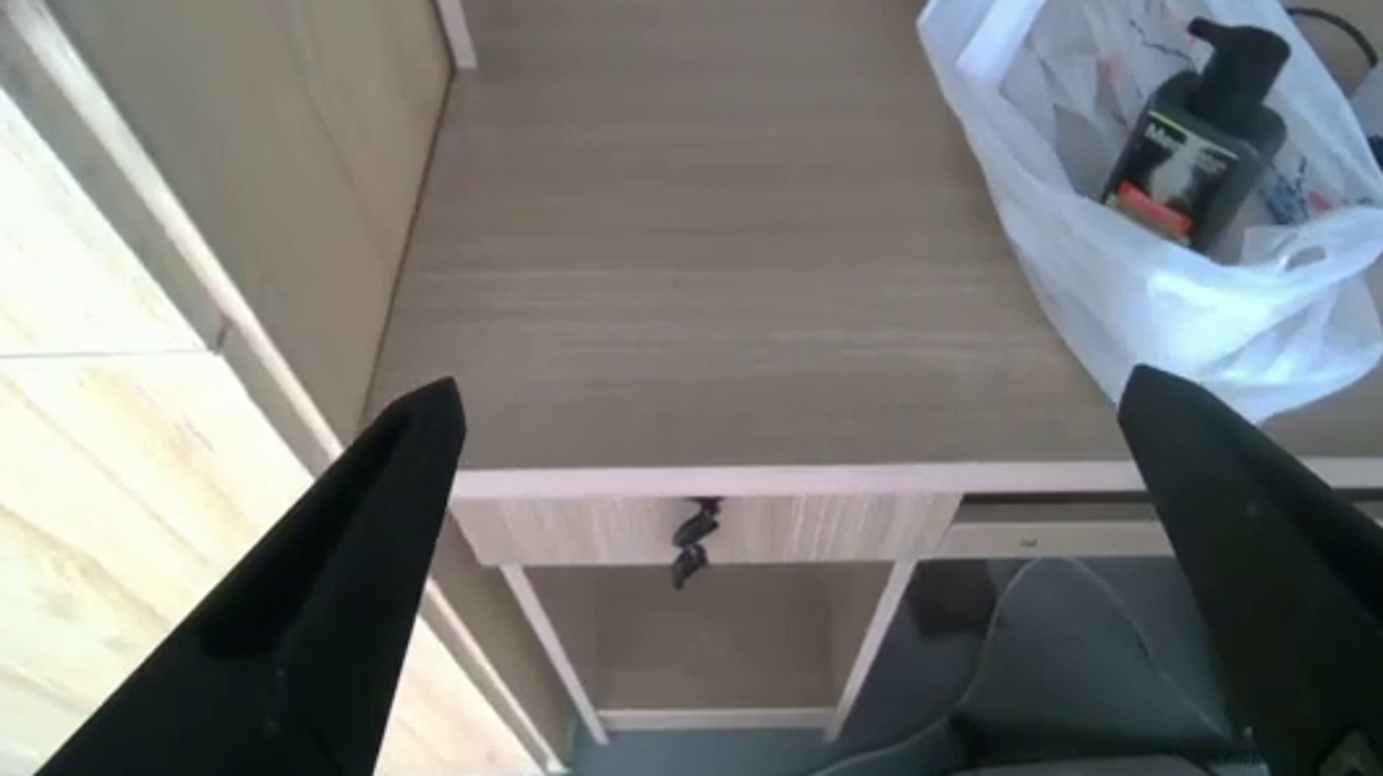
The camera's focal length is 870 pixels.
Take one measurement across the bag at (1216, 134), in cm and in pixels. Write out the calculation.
Real span ≈ 17.9 cm
Edge pixels: (1009, 239), (1329, 78)
Span in pixels = √((1329 - 1009)² + (239 - 78)²) = 358 px
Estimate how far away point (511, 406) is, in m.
0.45
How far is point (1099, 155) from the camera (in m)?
0.54
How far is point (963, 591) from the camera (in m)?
1.15
